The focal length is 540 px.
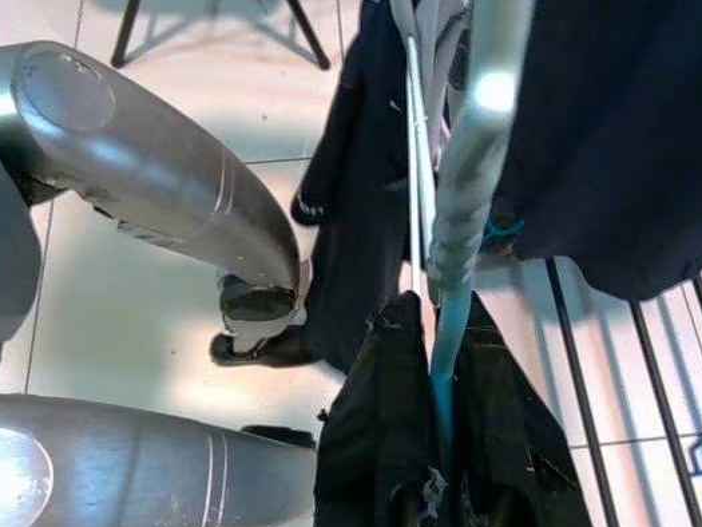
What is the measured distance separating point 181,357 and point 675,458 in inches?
29.65

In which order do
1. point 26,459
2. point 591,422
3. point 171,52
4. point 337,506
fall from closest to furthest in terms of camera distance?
point 337,506
point 26,459
point 591,422
point 171,52

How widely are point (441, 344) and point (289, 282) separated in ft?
1.527

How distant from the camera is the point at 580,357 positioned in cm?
82.0

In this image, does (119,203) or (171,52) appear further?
(171,52)

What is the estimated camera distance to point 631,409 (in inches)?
31.07

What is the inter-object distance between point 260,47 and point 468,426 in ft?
3.706

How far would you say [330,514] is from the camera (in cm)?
6.6

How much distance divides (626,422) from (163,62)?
1057 millimetres

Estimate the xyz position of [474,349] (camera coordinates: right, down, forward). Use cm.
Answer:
(1.8, 1.2, 7.7)

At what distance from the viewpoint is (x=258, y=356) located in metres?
0.821

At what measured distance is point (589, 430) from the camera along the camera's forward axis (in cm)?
78.2

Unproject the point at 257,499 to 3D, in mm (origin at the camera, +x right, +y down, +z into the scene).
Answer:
(-67, 170, 394)

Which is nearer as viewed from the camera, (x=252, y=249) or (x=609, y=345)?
(x=252, y=249)

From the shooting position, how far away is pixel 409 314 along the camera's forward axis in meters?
0.083

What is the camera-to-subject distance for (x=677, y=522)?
2.416 ft

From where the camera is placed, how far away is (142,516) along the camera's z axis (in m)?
0.301

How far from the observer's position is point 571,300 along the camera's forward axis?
0.851 meters

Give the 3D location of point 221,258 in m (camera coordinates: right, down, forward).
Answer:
(-0.109, -0.004, 0.459)

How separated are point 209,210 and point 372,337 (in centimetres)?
34.4

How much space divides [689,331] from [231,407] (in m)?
0.717

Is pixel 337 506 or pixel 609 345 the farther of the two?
pixel 609 345

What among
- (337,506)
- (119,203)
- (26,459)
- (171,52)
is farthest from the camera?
(171,52)
